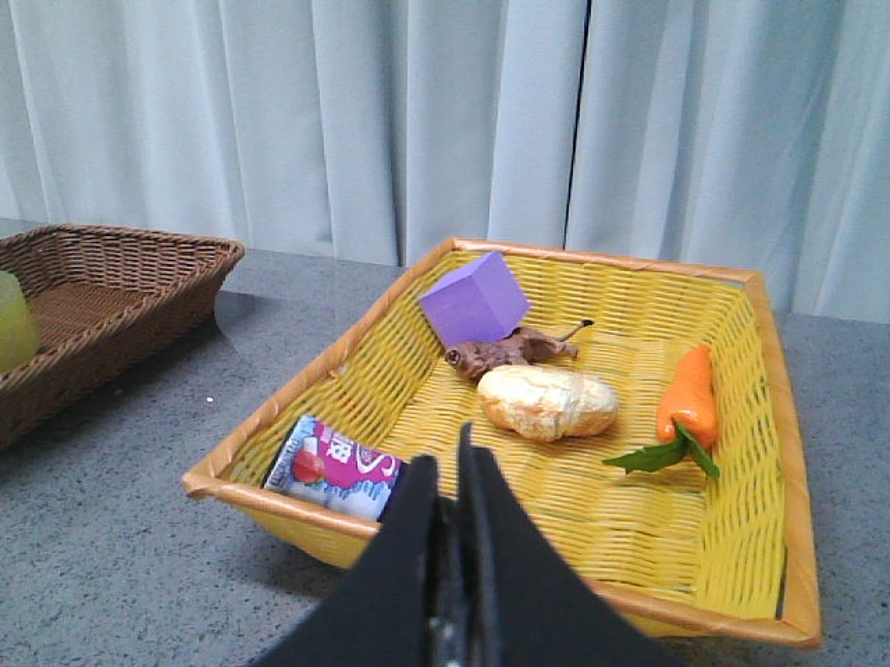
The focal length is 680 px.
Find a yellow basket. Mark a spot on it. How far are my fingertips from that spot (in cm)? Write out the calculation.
Where the fingertips would meet: at (458, 505), depth ~ 11.7 cm
Yellow basket: at (693, 555), depth ~ 38.4 cm
Forward = object depth - fingertip depth = 38.4 - 11.7 = 26.7 cm
Right of the fingertips ~ 13.8 cm
Down from the fingertips ~ 10.0 cm
Total distance = sqrt(forward**2 + right**2 + down**2) = sqrt(26.7**2 + 13.8**2 + 10.0**2) = 31.7 cm
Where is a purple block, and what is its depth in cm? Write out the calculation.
Location: (477, 302)
Edges: (435, 329), (516, 282)
Size in pixels = sqrt((516 - 435)**2 + (329 - 282)**2) = 94 px
Physical size ~ 7.9 cm
Distance from the camera = focal length * physical size / size in pixels = 680 * 7.9 / 94 = 57.1 cm
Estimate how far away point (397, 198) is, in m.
0.809
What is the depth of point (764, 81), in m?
0.638
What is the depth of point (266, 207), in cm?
85.0
